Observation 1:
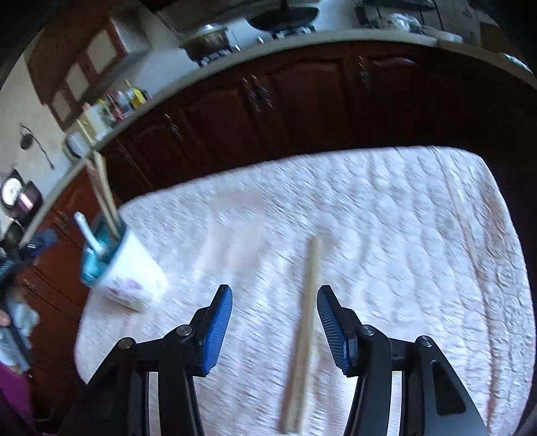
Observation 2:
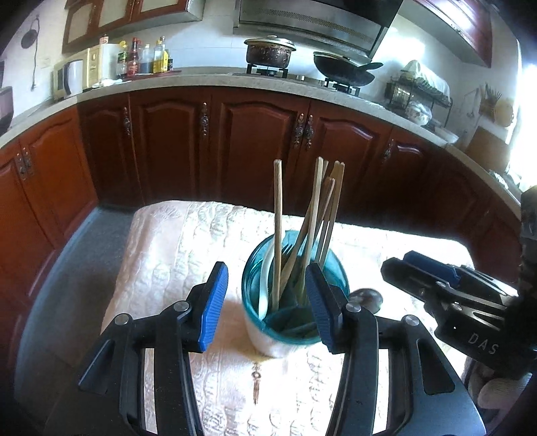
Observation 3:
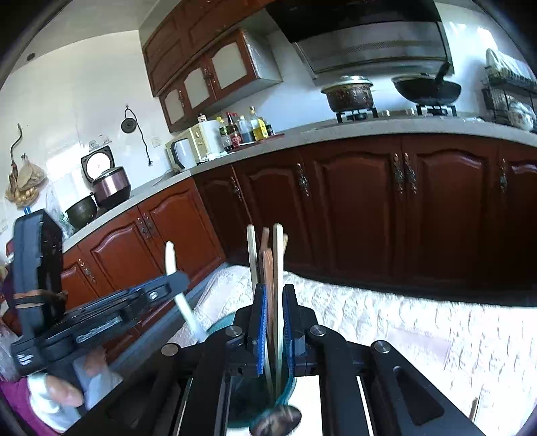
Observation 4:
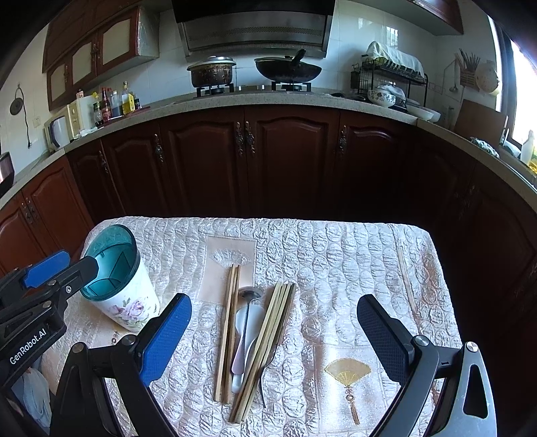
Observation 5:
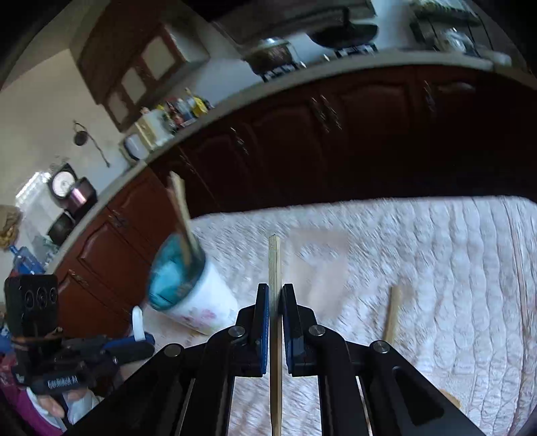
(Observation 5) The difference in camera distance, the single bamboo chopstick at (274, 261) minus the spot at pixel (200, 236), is -351 millimetres.
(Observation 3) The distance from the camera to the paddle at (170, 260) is 175 millimetres.
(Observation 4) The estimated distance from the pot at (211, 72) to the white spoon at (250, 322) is 1056 millimetres.
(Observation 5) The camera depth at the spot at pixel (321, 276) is 305 millimetres.
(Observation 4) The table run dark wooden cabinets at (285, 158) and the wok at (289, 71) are 444 millimetres apart.
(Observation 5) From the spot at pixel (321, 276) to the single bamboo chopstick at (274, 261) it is 199 millimetres.
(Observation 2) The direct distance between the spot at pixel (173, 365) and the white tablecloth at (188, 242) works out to 311 millimetres.
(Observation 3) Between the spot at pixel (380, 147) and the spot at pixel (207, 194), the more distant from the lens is the spot at pixel (207, 194).
